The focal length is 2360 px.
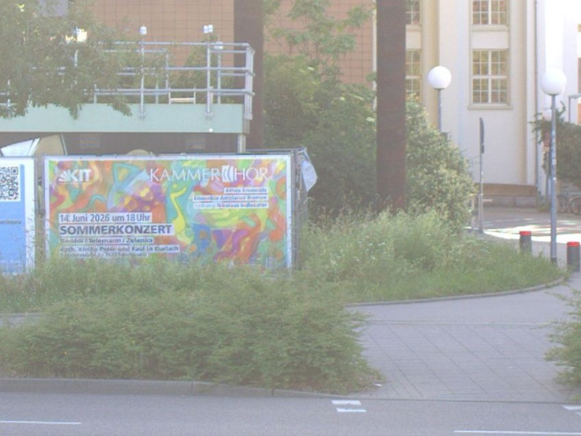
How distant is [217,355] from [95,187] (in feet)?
33.9

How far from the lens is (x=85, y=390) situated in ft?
72.2

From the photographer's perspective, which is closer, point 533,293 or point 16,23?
point 16,23

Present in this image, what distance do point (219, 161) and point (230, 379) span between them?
425 inches

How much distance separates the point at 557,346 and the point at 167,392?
5344mm

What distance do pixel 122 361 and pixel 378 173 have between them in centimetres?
2067

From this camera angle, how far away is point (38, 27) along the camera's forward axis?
73.2 feet

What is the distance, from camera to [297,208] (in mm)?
32651

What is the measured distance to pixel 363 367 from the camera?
22.2 metres

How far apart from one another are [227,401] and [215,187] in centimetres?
1153

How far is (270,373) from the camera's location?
21863 mm

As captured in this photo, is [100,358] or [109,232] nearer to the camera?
[100,358]

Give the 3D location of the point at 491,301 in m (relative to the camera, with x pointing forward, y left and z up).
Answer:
(31.54, -2.68, -1.10)

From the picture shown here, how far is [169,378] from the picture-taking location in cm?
2232

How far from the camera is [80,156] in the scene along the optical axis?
32.2 m

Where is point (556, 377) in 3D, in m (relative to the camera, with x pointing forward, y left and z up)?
(22.95, -2.58, -1.53)

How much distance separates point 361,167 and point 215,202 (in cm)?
1040

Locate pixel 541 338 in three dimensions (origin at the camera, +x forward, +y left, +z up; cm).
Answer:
(2609, -276, -132)

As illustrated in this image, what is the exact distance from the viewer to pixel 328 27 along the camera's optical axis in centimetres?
5018

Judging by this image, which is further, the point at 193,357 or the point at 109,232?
the point at 109,232

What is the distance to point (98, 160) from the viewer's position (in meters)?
32.2
